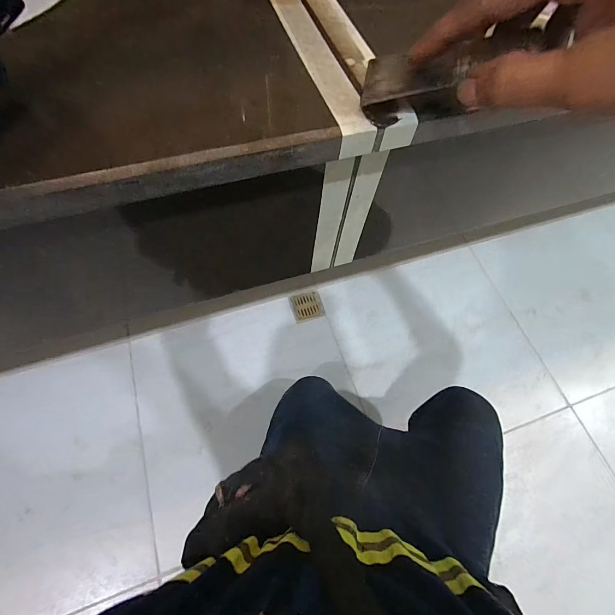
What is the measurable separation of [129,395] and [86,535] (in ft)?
1.107

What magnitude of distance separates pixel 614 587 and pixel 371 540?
2.879 ft

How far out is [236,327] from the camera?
949 millimetres

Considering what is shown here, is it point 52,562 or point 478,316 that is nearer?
point 52,562

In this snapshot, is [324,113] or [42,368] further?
[42,368]

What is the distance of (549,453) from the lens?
885mm

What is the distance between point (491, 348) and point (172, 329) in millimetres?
1002

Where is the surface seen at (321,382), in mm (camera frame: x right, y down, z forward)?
(37, 197, 822)

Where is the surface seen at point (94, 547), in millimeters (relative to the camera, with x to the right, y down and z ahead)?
(-521, 587, 767)

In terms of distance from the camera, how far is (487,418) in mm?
592

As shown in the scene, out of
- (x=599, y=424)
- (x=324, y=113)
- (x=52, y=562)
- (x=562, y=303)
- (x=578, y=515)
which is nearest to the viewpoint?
(x=324, y=113)

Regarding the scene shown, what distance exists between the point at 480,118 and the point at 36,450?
112.1 cm

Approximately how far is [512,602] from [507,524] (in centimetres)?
48.3

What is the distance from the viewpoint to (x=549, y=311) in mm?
1086

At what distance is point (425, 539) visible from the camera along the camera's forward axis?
1.623ft

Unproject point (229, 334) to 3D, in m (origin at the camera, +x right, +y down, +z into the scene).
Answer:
(-0.234, 0.081, 0.935)

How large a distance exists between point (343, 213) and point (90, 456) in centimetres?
95.6

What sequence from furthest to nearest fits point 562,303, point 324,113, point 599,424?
point 562,303 > point 599,424 > point 324,113

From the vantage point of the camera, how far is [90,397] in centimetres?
87.5

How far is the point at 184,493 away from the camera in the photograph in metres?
0.807

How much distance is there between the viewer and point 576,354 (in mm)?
1035

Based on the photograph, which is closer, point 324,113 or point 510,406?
point 324,113

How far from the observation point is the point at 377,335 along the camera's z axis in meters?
1.024
